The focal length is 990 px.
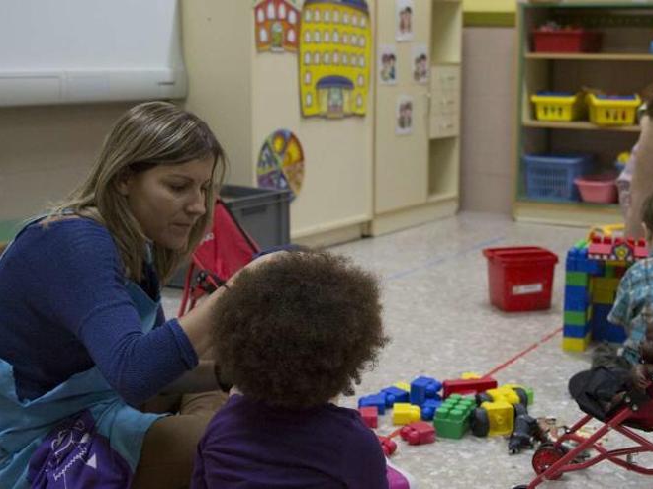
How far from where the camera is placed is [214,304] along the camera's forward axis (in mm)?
1623

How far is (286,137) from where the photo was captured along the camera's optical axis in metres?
4.91

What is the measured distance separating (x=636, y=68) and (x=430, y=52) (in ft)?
4.14

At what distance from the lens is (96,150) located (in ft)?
15.4

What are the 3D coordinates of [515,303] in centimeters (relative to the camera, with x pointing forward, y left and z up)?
(400, -76, -24)

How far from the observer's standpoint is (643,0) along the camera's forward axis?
5.64 meters

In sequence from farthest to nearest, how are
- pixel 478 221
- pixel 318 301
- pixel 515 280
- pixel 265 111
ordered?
1. pixel 478 221
2. pixel 265 111
3. pixel 515 280
4. pixel 318 301

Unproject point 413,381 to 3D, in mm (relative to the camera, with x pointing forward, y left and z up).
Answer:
(2956, -258, -409)

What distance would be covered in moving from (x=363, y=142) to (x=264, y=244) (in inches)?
46.6

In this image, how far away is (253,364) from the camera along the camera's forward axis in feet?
4.79

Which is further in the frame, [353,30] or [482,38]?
[482,38]

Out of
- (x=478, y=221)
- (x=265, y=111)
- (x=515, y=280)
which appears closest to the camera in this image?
(x=515, y=280)

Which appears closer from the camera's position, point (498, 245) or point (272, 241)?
point (272, 241)

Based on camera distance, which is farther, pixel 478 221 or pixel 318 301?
pixel 478 221

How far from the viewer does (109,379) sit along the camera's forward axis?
1636mm

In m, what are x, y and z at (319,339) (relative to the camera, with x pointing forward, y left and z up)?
(1.45, 0.01, -0.14)

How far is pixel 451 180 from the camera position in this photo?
21.2ft

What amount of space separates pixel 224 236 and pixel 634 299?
128 cm

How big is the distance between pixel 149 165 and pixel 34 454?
0.61 metres

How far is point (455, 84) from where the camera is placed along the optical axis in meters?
6.26

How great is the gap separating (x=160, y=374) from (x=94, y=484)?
349 millimetres

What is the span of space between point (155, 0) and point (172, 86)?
0.41 m

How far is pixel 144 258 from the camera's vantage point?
1.96 metres
